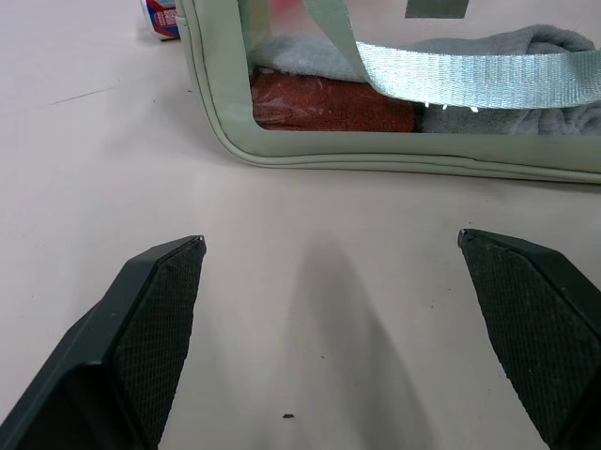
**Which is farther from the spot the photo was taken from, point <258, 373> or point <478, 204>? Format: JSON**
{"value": "point <478, 204>"}

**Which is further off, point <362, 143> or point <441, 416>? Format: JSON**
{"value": "point <362, 143>"}

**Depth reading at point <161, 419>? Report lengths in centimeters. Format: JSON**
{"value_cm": 6.9}

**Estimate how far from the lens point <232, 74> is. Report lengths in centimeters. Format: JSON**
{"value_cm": 16.7}

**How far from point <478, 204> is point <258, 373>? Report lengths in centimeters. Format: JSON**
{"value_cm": 12.3}

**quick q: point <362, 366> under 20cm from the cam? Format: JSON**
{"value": true}

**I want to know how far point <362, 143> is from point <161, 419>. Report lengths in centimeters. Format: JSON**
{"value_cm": 14.4}

